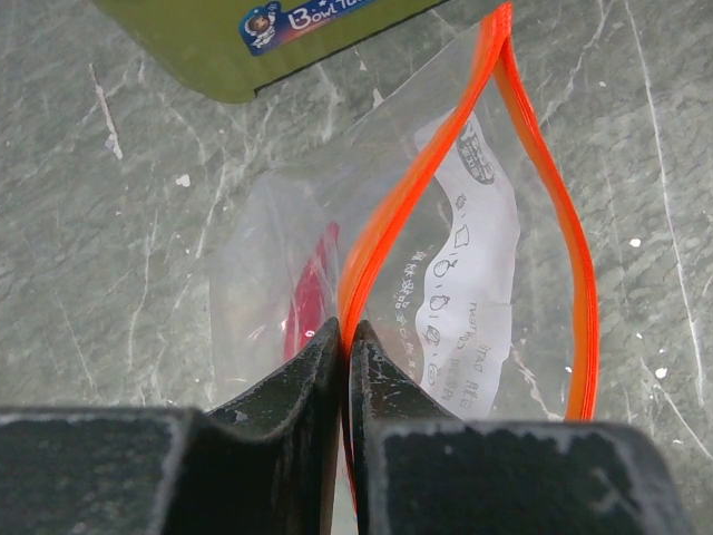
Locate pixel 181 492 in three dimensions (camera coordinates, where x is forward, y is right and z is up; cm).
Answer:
(3.2, -1.2, -1.5)

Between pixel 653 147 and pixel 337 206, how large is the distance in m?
0.251

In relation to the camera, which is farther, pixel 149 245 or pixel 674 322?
pixel 149 245

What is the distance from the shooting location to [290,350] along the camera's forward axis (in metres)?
0.375

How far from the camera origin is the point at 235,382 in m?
0.374

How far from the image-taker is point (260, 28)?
12.79 inches

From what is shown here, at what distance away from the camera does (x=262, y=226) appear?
397 mm

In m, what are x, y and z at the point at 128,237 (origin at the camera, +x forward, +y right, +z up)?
(0.410, -0.193, 0.025)

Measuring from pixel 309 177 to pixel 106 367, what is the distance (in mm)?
225

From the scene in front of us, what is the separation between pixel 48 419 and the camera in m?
0.035

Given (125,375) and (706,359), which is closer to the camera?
(706,359)

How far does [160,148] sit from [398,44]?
224mm

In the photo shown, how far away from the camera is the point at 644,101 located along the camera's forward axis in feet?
1.215

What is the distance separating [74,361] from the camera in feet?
1.297

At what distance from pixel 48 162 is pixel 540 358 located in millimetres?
451

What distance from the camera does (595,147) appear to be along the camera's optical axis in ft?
1.210
